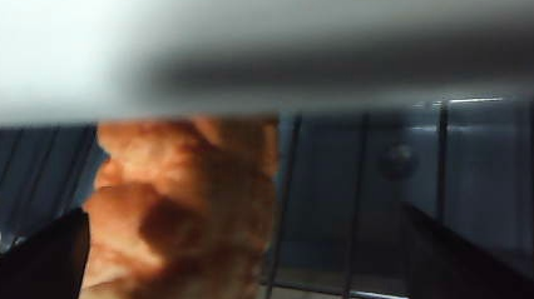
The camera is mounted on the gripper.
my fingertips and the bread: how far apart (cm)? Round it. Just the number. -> 2
